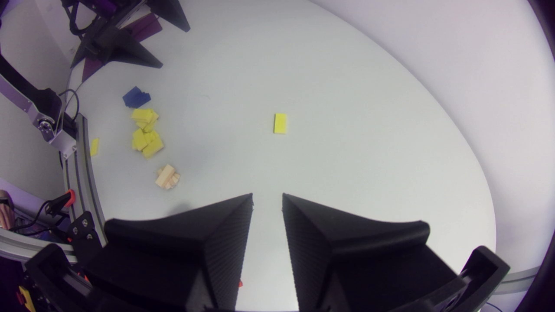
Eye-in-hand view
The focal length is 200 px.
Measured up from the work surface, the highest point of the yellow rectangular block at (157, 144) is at 1.7 centimeters.
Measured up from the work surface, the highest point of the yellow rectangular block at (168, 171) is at 1.8 centimeters.
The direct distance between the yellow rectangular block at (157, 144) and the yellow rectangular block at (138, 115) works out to 7.6 centimeters.
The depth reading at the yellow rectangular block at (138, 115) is 31.7 centimeters.
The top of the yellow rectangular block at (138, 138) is 3.0 centimeters above the work surface.
